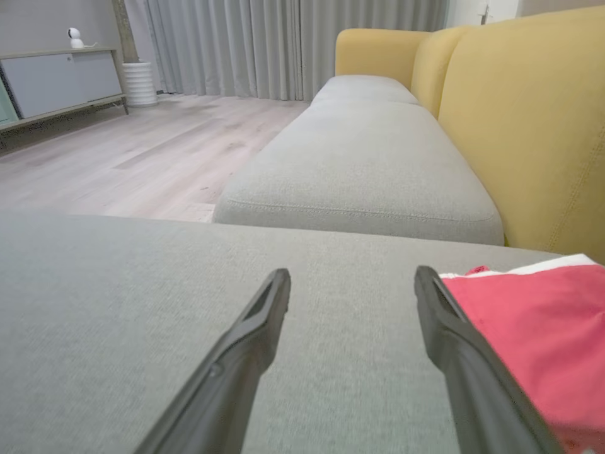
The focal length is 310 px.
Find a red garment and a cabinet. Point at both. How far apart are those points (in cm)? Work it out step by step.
Red garment: pixel (580, 352), depth ≈ 18.5 cm
Cabinet: pixel (20, 88), depth ≈ 167.6 cm
Gap in the image plane ≈ 226.5 cm
Depth gap = 167.6 − 18.5 = 149.1 cm
Total distance = √(gap in the image plane² + depth gap²) = √(226.5² + 149.1²) = 271.2 cm
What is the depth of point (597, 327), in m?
0.20
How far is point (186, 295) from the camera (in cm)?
28.0
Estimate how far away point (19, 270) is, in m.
0.30
